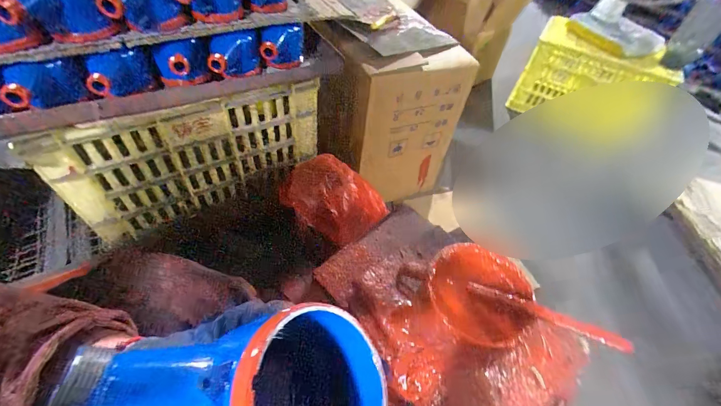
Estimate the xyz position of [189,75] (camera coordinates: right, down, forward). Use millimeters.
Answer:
(-260, -193, 493)

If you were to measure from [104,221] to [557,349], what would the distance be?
0.815 metres

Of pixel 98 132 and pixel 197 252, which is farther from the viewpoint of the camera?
pixel 197 252

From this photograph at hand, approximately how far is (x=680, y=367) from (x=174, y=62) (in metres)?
1.380

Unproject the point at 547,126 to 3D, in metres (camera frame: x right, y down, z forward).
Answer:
(0.780, -0.320, 1.352)

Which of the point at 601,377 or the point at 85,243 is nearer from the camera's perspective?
the point at 85,243

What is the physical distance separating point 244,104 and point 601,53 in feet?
6.061

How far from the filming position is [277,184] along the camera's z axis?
2.567ft

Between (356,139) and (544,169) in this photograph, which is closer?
(356,139)

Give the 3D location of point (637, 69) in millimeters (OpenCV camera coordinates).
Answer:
(1324, -639, 1549)

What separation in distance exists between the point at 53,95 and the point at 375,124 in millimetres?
627

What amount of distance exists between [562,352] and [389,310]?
0.260 m

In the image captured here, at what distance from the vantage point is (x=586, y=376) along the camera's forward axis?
101.8 cm

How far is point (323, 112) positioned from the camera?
0.841 m

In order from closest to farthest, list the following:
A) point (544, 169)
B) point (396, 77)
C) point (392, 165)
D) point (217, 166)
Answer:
point (217, 166), point (396, 77), point (392, 165), point (544, 169)

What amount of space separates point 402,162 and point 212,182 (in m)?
0.571

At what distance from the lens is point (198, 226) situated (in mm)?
768

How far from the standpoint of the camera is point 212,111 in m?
0.568

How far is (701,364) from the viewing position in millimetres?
863

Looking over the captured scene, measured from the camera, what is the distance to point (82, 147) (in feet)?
1.687

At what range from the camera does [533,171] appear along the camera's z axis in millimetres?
1317

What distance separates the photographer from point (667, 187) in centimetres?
110.2

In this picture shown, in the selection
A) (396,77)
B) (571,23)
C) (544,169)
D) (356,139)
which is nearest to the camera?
(396,77)
